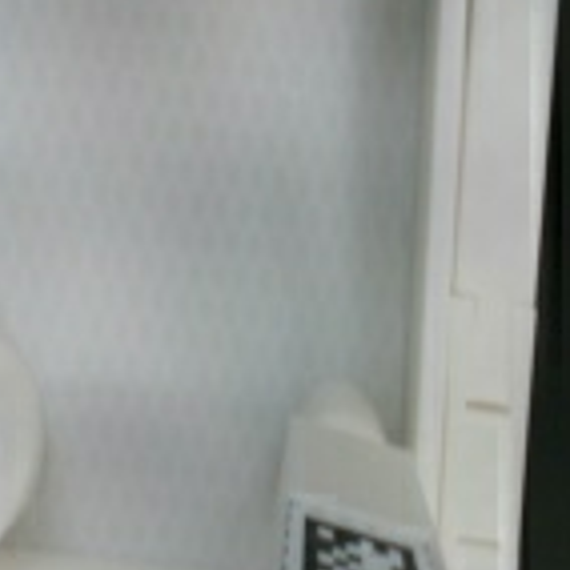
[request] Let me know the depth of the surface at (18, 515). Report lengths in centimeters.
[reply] 19.5cm
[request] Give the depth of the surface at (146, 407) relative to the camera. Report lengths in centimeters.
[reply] 19.0cm
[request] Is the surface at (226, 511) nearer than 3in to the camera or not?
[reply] nope
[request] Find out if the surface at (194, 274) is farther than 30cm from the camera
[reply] nope
